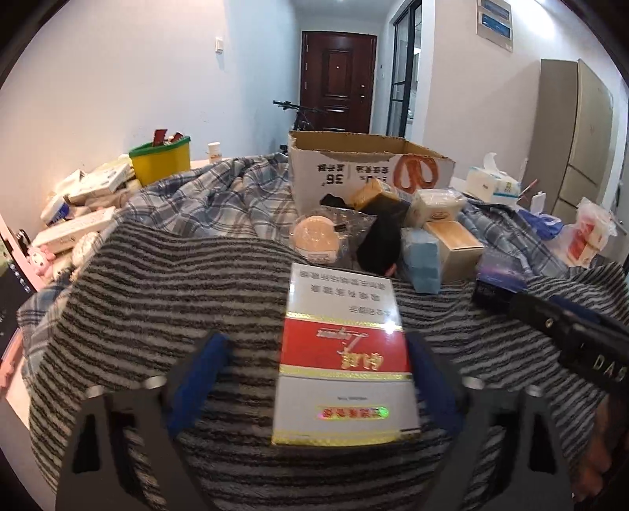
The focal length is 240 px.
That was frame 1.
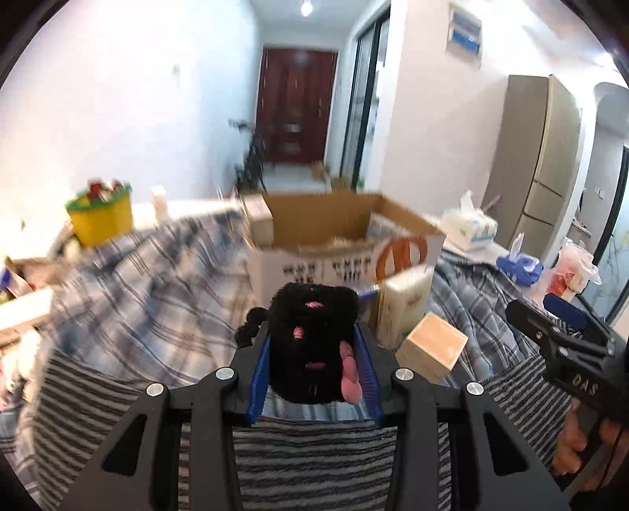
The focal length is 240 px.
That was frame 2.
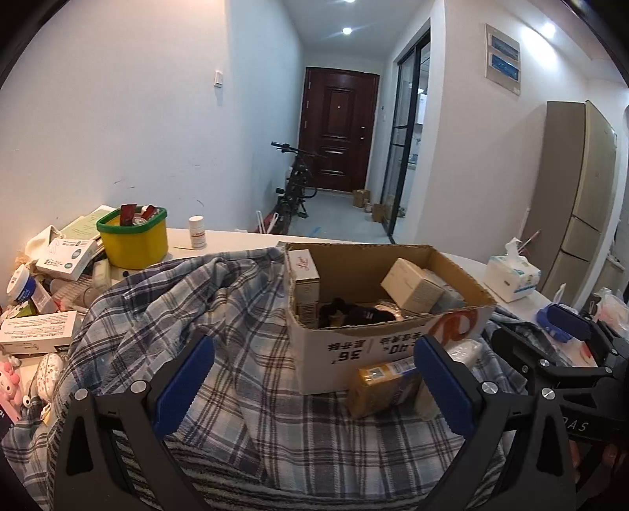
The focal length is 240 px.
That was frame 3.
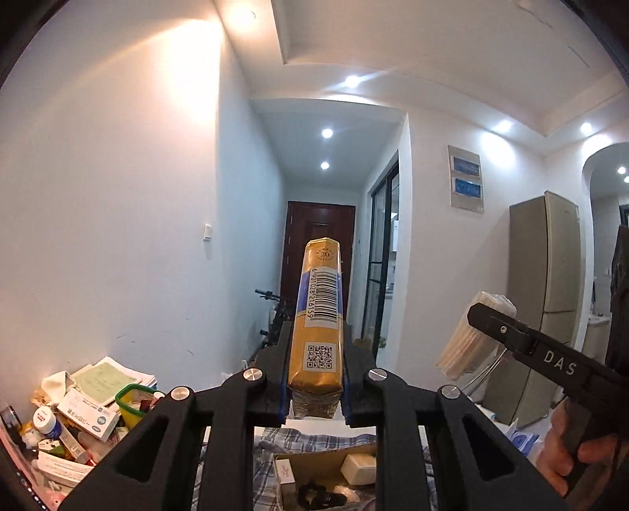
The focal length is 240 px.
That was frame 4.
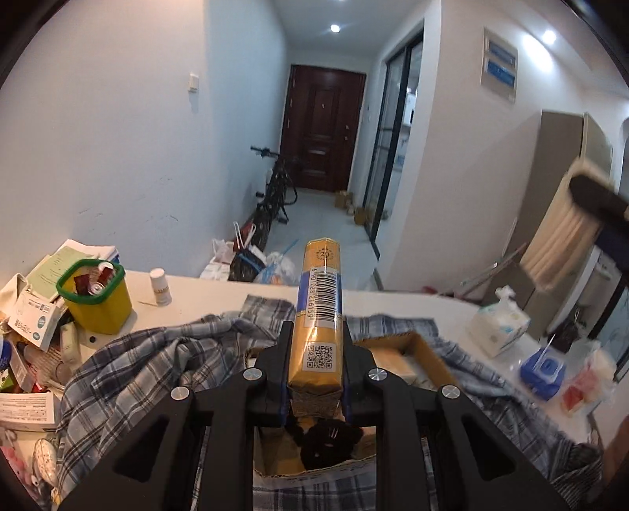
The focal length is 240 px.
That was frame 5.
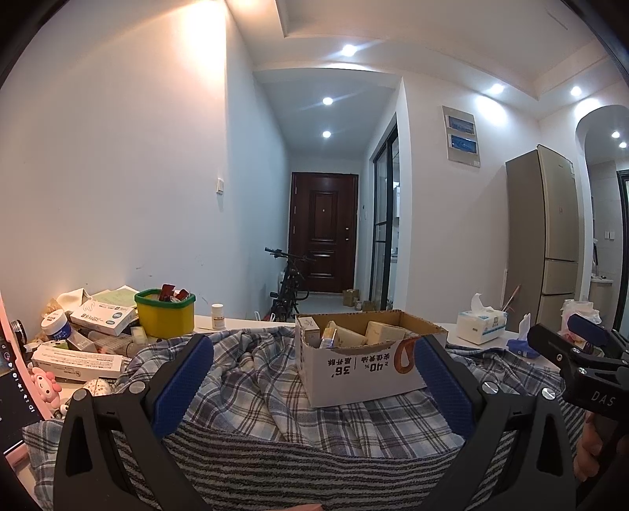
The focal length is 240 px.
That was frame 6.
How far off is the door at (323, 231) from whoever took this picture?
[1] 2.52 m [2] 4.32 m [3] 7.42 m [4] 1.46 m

[2]

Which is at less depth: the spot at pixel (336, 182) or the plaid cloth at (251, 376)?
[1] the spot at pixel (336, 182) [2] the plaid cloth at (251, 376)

[2]

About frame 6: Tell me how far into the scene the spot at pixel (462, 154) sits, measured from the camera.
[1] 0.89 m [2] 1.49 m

[2]

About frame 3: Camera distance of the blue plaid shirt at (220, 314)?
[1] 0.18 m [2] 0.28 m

[2]

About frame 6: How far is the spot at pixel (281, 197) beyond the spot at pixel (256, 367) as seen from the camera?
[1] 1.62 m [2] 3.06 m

[2]

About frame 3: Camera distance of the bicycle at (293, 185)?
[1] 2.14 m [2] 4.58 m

[1]

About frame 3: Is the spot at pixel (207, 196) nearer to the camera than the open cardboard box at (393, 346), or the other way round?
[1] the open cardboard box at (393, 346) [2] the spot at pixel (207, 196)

[1]

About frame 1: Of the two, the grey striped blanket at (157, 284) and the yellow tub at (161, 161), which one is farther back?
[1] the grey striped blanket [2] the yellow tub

[2]

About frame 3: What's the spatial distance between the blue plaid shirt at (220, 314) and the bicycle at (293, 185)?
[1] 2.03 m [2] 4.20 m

[1]

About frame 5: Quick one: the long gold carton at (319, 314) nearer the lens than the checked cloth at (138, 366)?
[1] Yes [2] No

[1]

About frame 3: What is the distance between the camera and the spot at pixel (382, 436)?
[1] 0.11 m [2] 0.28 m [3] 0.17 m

[3]

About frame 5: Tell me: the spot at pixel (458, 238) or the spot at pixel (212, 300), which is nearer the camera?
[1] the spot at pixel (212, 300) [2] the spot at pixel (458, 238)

[1]

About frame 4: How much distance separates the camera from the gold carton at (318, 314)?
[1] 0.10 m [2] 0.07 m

[1]

